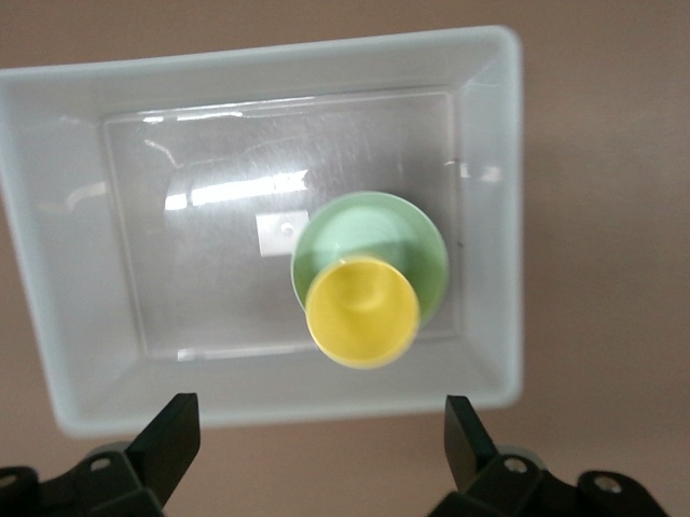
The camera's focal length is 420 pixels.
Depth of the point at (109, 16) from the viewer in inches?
13.0 in
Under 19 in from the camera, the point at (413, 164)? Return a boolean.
True
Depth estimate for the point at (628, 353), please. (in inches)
15.1 in
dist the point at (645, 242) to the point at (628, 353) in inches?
4.1 in
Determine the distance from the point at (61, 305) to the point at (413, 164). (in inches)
11.3 in
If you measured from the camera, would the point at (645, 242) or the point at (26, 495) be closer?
The point at (26, 495)
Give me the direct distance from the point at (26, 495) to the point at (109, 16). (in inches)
14.3 in
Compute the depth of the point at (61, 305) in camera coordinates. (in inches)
11.5 in
